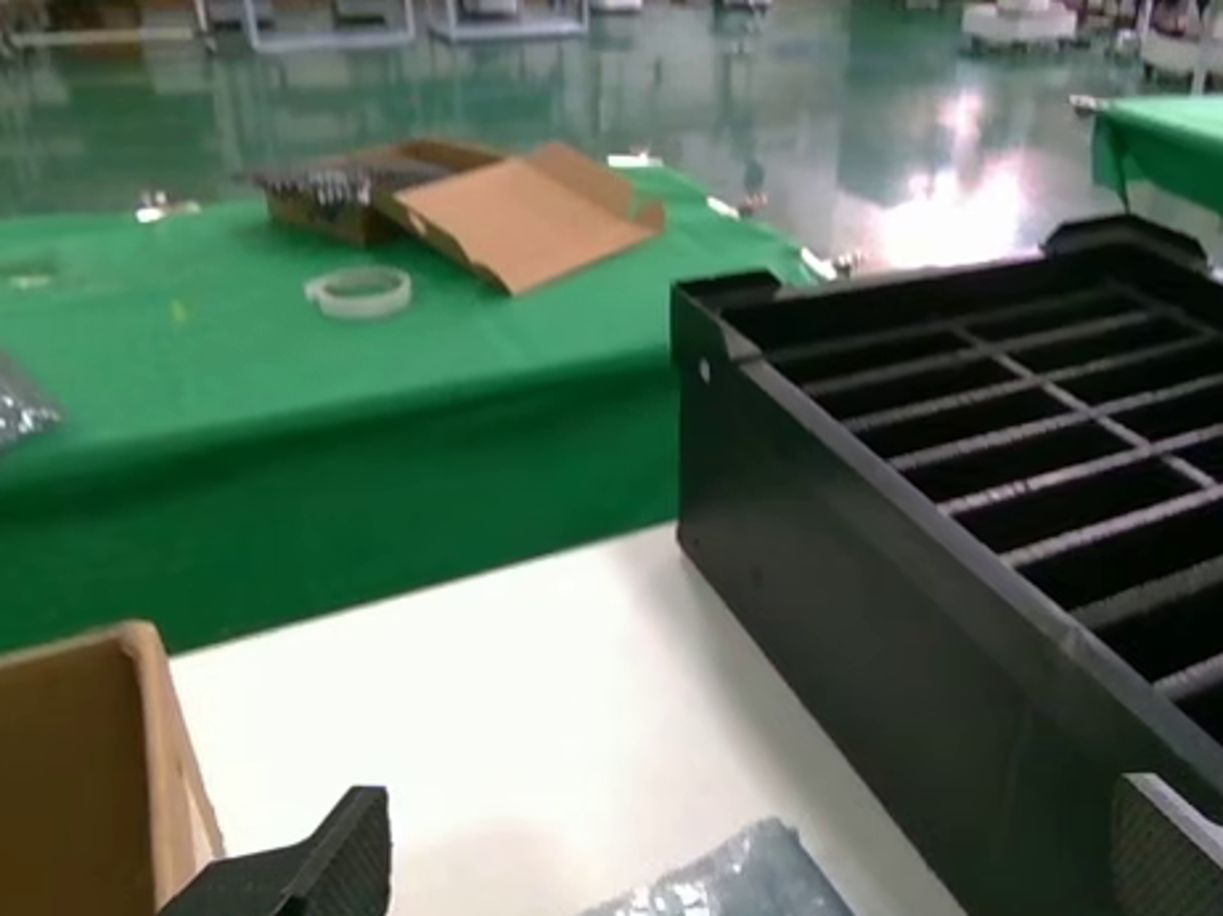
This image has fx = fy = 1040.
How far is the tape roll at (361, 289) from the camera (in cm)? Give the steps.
Physical size ≈ 9.6 cm
Edge pixels: (305, 293), (411, 293)
Size in the image = 411 - 305 = 106 px
Depth = focal length · physical size / size in the image = 1040 · 9.6 / 106 = 94.2 cm
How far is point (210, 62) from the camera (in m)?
5.458
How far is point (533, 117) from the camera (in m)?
4.580
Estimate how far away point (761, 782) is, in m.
0.456
